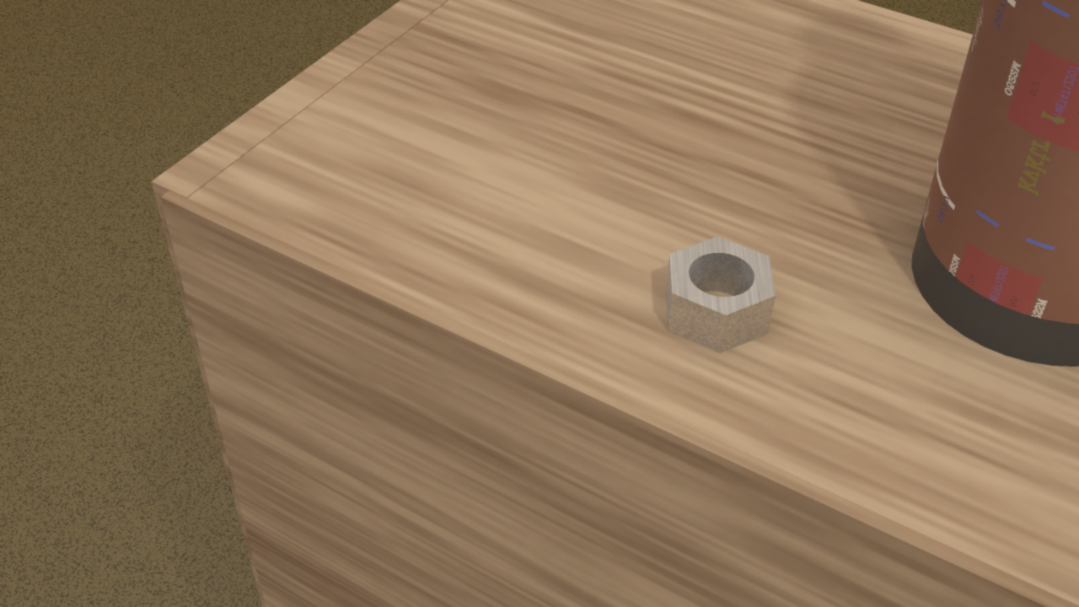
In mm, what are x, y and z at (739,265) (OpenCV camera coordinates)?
(52, -10, 327)

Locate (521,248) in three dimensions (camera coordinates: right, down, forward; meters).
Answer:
(-0.005, -0.015, 0.348)

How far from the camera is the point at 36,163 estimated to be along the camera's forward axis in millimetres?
1222

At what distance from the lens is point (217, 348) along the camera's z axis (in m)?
0.399

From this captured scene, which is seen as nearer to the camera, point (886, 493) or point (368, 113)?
point (886, 493)

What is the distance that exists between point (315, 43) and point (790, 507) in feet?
3.858

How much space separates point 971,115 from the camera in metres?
0.296

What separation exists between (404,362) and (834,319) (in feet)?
0.377

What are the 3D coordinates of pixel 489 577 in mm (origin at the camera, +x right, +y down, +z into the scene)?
(-16, 85, 392)

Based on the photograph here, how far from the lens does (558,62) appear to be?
1.360ft

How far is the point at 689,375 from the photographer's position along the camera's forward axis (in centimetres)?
31.4

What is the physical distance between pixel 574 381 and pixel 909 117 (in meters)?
0.154

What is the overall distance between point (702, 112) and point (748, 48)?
41 mm

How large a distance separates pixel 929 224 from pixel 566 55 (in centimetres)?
14.3

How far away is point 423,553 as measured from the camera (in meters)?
0.406

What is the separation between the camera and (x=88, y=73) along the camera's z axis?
1335mm

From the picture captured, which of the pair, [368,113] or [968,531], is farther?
[368,113]

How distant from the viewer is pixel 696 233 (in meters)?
0.353

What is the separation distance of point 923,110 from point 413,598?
231 mm

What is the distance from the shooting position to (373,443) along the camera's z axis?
1.250ft

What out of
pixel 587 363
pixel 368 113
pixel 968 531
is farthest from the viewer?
pixel 368 113

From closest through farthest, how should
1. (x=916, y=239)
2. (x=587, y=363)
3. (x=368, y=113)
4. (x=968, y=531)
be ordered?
(x=968, y=531), (x=587, y=363), (x=916, y=239), (x=368, y=113)
